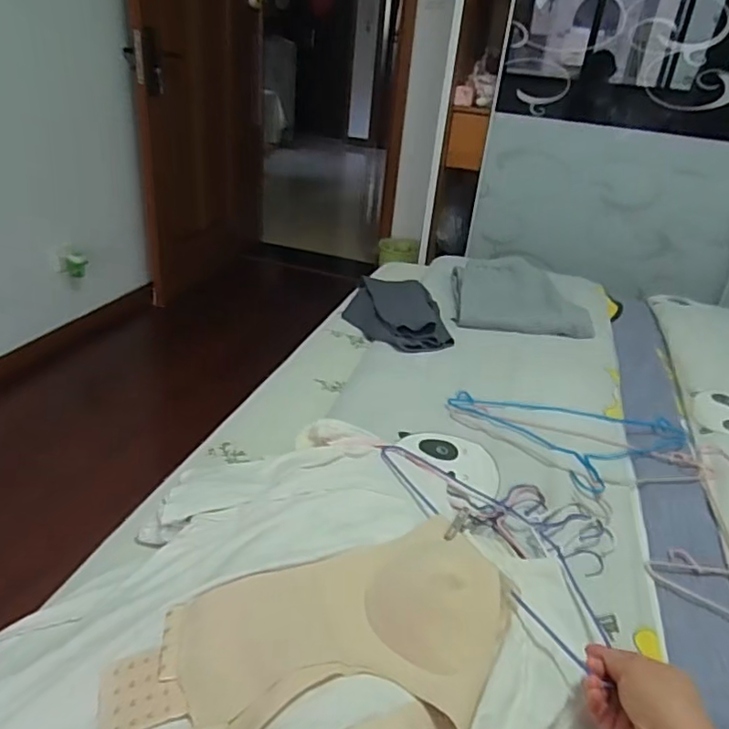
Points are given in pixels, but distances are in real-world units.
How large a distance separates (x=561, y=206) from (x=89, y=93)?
174.0cm

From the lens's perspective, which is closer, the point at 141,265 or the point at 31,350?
the point at 31,350

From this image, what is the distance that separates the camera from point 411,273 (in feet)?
4.758

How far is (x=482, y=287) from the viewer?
4.374 feet

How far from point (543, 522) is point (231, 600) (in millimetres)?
378

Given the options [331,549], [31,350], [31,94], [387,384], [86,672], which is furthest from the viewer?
[31,350]

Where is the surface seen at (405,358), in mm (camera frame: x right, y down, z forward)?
(75, -11, 1075)

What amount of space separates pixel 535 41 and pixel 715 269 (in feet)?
2.998

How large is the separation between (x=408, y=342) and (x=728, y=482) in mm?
550

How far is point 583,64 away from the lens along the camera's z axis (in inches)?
70.22

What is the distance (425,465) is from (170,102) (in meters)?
2.063

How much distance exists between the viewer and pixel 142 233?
2462 mm

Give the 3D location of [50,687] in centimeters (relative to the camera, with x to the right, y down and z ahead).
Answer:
(-27.4, 28.2, 51.1)

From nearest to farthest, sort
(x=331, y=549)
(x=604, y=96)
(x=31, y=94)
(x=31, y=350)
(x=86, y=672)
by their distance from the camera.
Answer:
1. (x=86, y=672)
2. (x=331, y=549)
3. (x=604, y=96)
4. (x=31, y=94)
5. (x=31, y=350)

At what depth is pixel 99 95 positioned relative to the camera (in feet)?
7.125

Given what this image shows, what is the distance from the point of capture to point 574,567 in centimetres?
66.4

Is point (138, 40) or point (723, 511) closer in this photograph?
point (723, 511)

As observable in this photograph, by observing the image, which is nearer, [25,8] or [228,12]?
[25,8]

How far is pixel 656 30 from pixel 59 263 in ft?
7.094

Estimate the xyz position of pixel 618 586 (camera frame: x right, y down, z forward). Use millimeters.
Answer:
(279, 244, 643)

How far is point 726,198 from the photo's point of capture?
69.93 inches

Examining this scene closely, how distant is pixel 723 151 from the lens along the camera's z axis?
1.722 meters

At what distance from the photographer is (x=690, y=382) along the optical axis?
42.13 inches
